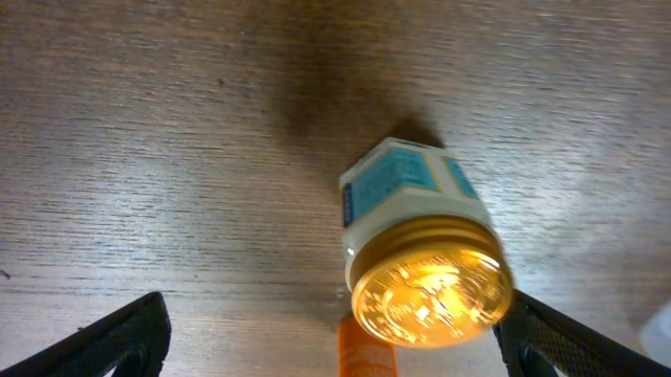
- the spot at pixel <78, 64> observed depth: 10.0 cm
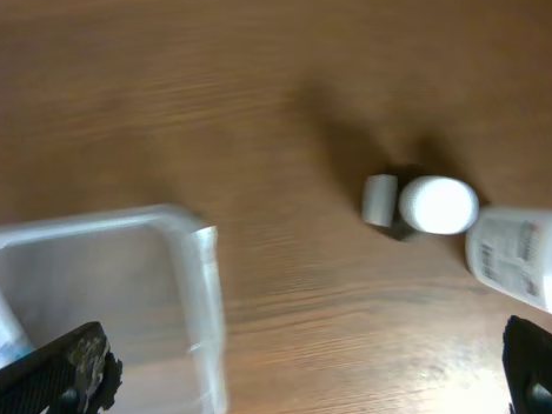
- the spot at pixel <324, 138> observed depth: 30.5 cm
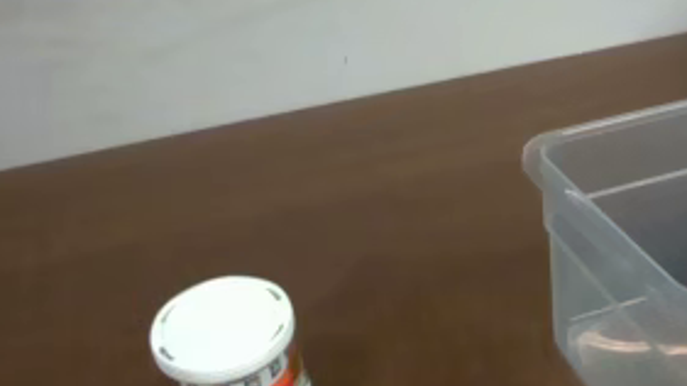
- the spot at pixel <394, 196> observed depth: 50.4 cm
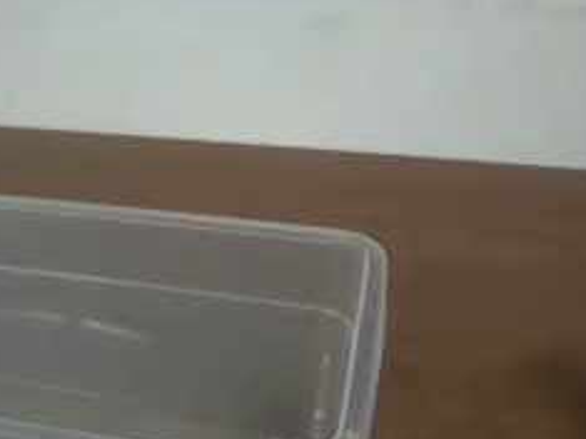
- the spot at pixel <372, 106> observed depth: 62.3 cm
